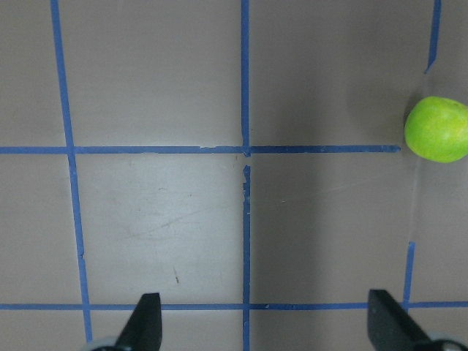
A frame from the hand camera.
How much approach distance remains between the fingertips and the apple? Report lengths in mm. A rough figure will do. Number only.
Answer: 254
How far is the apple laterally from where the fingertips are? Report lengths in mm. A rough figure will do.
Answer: 222 right
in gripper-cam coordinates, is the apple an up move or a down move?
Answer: up
